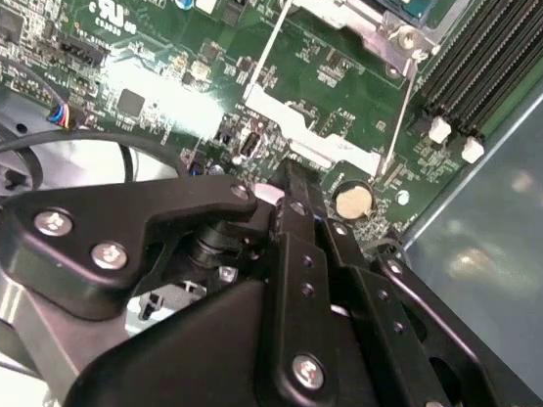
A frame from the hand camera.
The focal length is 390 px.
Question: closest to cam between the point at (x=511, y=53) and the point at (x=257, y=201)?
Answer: The point at (x=257, y=201) is nearer.

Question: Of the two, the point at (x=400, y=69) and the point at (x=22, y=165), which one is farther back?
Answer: The point at (x=22, y=165) is more distant.

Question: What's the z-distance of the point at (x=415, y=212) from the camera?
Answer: Around 22.1 centimeters.

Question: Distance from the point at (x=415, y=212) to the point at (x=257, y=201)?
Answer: ~12.9 centimeters

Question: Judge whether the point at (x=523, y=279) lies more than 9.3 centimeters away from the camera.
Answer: yep

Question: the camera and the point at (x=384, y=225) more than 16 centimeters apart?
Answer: yep

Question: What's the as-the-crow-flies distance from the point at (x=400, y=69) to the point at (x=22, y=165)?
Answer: Just about 20.9 centimeters.

